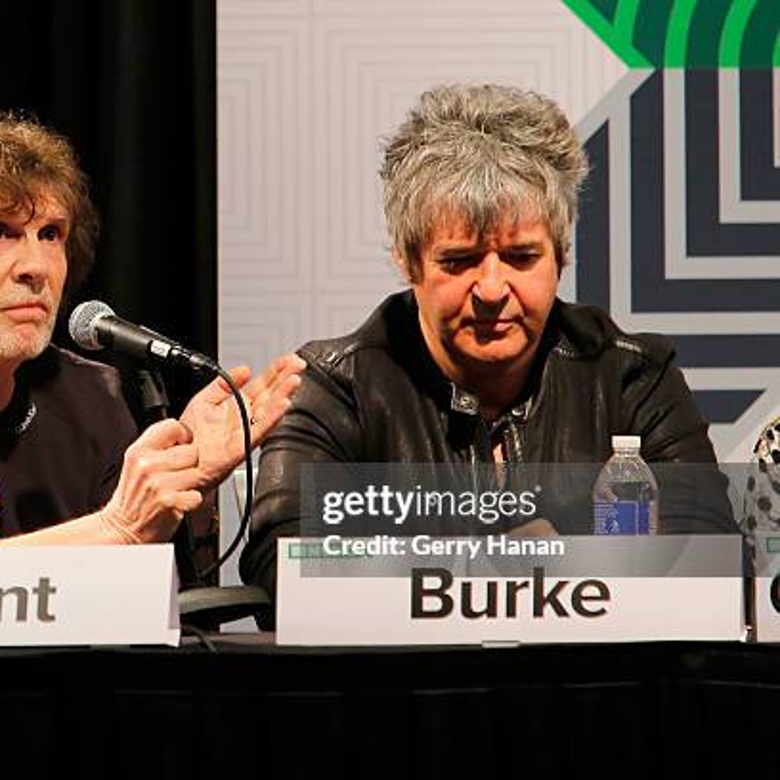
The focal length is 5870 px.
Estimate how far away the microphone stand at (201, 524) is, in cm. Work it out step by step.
Edges: (155, 359), (214, 631)
True span parallel to the image plane ≈ 27.4 cm
Apparent span = sqrt((214 - 155)^2 + (631 - 359)^2) = 278 px
Distance from the camera = focal length * true span / apparent span = 5870 * 27.4 / 278 = 578.6 cm
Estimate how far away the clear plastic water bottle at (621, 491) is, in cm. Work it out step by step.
Edges: (625, 435), (625, 535)
True span parallel to the image plane ≈ 9.5 cm
Apparent span = 535 - 435 = 100 px
Distance from the camera = focal length * true span / apparent span = 5870 * 9.5 / 100 = 557.6 cm
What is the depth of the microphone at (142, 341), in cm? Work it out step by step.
Edges: (68, 333), (215, 362)
True span parallel to the image plane ≈ 14.8 cm
Apparent span = sqrt((215 - 68)^2 + (362 - 333)^2) = 150 px
Distance from the camera = focal length * true span / apparent span = 5870 * 14.8 / 150 = 579.2 cm
